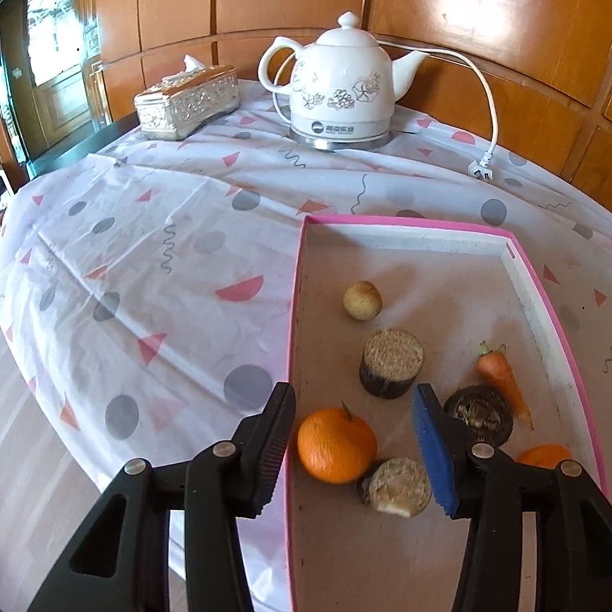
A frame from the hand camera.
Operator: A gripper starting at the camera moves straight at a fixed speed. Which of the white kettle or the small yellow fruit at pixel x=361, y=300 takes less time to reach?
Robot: the small yellow fruit
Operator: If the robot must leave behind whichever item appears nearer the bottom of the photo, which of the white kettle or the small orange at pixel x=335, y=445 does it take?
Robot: the white kettle
